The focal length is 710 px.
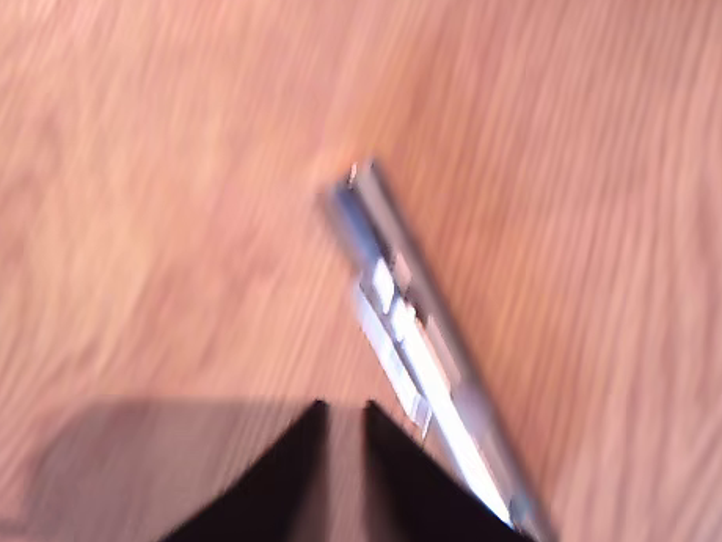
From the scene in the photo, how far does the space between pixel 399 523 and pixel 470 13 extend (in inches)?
5.23

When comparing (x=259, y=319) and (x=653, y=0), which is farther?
(x=653, y=0)

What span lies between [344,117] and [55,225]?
0.072 m

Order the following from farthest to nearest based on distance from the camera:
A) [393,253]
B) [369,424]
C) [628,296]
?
[628,296], [393,253], [369,424]

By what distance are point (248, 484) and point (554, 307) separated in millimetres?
122

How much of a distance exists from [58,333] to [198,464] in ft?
0.150

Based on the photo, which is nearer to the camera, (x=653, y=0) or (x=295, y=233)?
(x=295, y=233)

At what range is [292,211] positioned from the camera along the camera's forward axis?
6.82 inches

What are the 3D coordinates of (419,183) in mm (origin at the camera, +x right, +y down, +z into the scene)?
(15, -22, 182)

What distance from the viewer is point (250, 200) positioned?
170 millimetres

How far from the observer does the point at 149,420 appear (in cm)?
16.9

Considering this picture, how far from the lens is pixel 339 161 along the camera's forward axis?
17.5cm

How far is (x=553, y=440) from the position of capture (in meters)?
0.200

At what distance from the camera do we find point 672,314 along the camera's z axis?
0.678ft

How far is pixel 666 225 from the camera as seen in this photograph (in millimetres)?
203

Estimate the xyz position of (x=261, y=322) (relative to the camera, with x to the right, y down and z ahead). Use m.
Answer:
(-0.024, 0.013, 0.174)

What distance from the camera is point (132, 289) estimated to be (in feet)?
0.541

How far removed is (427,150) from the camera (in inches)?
7.13

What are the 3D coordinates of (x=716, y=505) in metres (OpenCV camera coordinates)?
(0.105, 0.070, 0.217)

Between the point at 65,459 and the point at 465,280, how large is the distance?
0.352ft

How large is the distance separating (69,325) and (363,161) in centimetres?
8.0

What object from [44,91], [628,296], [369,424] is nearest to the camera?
[369,424]

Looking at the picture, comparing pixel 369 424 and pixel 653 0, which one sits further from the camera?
pixel 653 0
